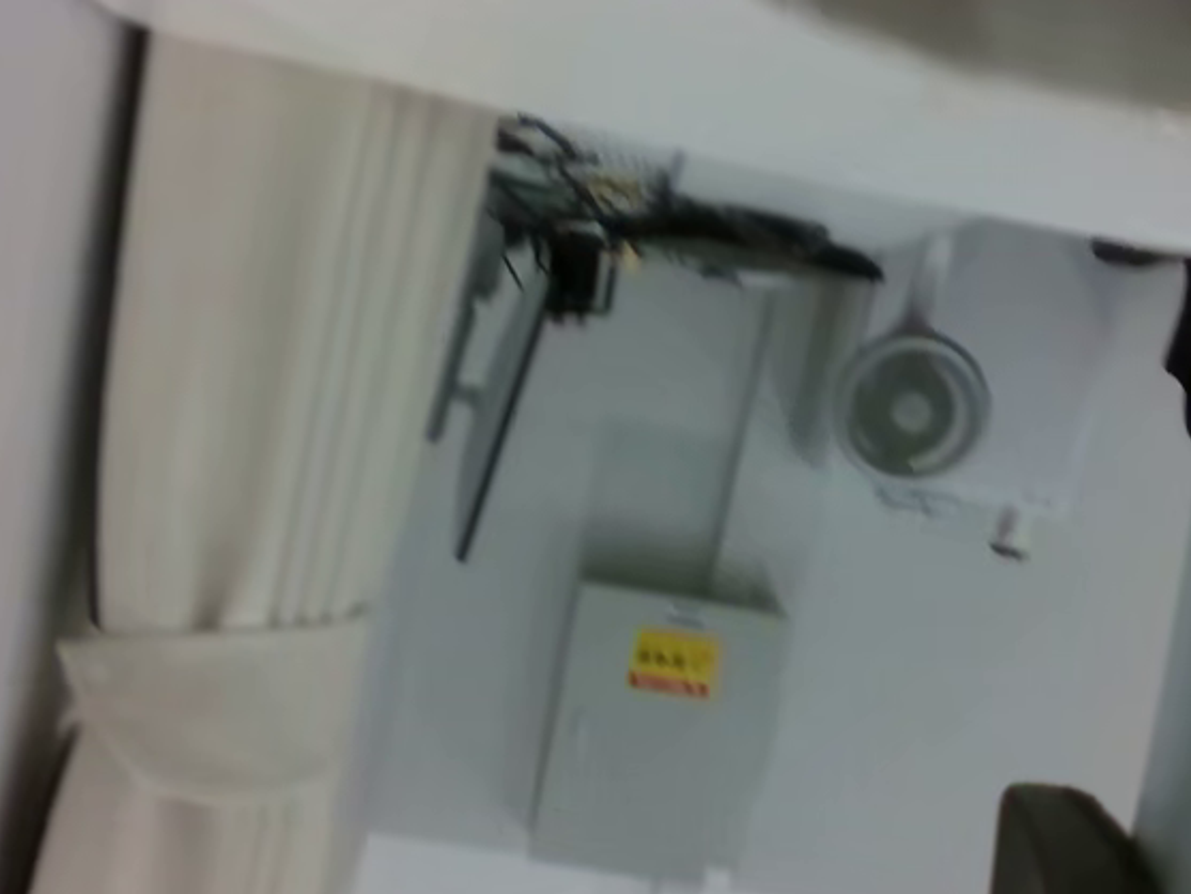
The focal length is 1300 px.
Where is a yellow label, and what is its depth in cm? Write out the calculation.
Location: (672, 661)
Opposite edges: (632, 657), (717, 669)
Apparent span = sqrt((717 - 632)^2 + (669 - 657)^2) = 86 px
Real span: about 16.7 cm
Depth = focal length * real span / apparent span = 1300 * 16.7 / 86 = 252.4 cm
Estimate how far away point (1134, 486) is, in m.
2.501
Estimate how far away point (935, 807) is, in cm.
259.1
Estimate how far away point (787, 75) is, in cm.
46.5
